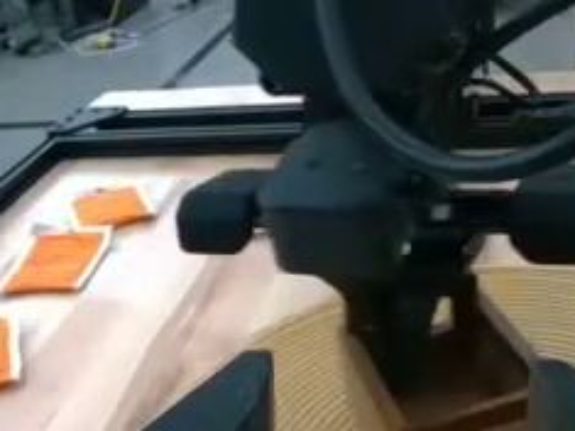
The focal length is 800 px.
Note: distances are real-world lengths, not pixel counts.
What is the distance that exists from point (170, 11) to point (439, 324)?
14.552 ft

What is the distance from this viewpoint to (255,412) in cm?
8.6

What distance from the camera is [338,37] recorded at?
0.791 feet

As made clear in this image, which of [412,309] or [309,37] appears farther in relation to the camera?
[412,309]

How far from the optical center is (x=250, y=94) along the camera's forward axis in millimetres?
859

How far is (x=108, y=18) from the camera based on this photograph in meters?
4.543

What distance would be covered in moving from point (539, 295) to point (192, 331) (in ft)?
0.704

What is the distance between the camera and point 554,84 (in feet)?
2.403

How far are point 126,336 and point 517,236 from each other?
0.289m

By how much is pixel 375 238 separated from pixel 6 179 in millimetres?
519

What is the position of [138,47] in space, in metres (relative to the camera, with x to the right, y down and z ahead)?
(-0.733, -0.827, 4.032)

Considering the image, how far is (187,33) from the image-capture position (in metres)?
4.176

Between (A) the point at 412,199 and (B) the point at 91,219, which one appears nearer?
(A) the point at 412,199

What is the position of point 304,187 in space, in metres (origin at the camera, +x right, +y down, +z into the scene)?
(0.006, -0.009, 0.272)

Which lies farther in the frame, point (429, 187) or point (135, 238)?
point (135, 238)

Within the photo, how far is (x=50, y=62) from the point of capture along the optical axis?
4.047 metres

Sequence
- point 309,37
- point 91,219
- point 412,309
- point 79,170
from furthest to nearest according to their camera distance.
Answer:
1. point 79,170
2. point 91,219
3. point 412,309
4. point 309,37

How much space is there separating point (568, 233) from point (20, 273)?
0.424 m

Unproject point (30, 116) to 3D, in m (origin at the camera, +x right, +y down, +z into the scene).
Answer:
(-1.059, -0.407, 3.382)

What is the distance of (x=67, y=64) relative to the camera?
3959 millimetres

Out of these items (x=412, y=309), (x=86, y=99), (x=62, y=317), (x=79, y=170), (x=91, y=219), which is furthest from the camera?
(x=86, y=99)

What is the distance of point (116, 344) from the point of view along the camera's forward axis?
0.498 metres
